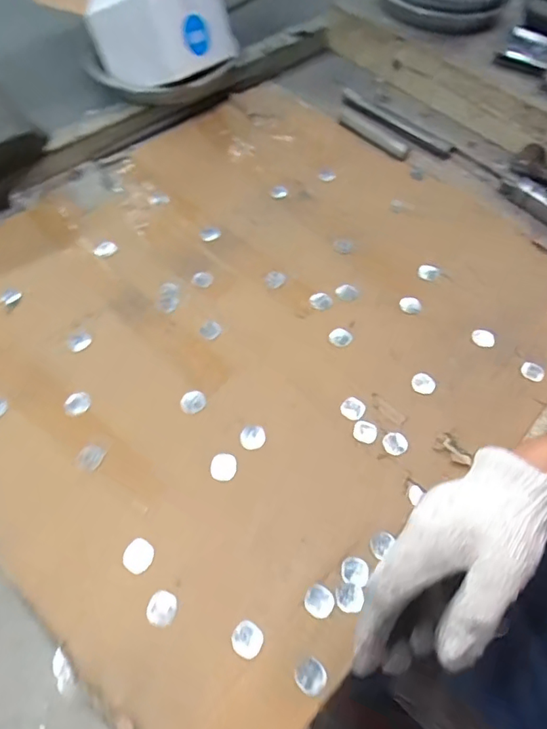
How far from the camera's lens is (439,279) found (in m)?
0.61

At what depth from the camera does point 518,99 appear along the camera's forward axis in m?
0.70

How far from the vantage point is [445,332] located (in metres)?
0.57

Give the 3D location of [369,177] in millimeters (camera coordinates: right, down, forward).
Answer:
(131, -254, 705)

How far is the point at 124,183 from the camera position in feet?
2.24

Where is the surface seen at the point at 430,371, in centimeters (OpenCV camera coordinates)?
(16.6, 0.7, 54.5)

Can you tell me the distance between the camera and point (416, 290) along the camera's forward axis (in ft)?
1.98

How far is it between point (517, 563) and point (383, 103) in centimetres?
74.9

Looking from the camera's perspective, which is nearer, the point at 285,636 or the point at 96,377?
the point at 285,636

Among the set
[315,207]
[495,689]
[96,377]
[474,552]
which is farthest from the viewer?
[315,207]

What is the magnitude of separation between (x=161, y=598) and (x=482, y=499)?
261 millimetres

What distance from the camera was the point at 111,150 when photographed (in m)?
0.73

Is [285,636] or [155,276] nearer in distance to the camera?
[285,636]

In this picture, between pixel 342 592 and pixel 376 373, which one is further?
pixel 376 373

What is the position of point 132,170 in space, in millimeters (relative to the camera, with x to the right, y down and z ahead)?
(-190, -261, 694)

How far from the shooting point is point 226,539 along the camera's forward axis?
451mm

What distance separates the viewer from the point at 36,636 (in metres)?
0.40

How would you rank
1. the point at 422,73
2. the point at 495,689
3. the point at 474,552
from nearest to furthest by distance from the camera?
the point at 474,552, the point at 495,689, the point at 422,73

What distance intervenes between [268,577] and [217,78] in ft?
2.24

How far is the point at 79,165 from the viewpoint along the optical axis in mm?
713

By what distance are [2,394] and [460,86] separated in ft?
2.44

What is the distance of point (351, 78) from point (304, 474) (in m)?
0.71

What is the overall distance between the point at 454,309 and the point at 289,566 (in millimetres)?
338
